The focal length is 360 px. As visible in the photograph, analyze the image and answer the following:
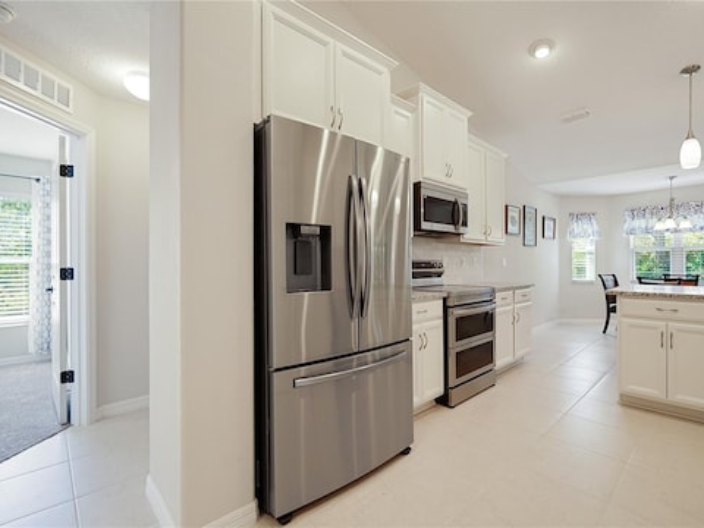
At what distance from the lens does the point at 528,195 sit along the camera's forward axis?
5787mm

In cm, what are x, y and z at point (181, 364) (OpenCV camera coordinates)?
(-66, 39, 147)

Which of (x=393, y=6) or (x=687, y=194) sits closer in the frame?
(x=393, y=6)

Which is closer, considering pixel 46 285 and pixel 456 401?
pixel 456 401

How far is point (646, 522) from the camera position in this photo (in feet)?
4.90

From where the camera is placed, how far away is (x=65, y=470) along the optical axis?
2127mm

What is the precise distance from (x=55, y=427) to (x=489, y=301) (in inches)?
134

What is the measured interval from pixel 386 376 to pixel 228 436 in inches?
32.9

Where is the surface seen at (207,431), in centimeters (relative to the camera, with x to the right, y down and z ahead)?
(-59, 69, 152)

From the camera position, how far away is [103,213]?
9.44 feet

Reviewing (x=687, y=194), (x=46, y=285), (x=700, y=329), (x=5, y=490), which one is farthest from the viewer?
(x=687, y=194)

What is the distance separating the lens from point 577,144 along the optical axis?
4591 millimetres

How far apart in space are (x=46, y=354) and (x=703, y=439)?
6.55 m

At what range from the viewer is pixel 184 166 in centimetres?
148

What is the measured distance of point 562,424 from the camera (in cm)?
244

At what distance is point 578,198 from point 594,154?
2367 mm

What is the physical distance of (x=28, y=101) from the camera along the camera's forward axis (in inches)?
92.0

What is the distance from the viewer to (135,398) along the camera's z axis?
9.87ft

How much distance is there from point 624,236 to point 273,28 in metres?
7.47

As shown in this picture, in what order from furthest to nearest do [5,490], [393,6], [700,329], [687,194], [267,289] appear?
[687,194], [393,6], [700,329], [5,490], [267,289]

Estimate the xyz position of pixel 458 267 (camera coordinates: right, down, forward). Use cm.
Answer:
(118, 4, 393)

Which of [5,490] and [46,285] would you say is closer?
[5,490]

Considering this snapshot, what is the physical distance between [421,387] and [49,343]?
481 centimetres
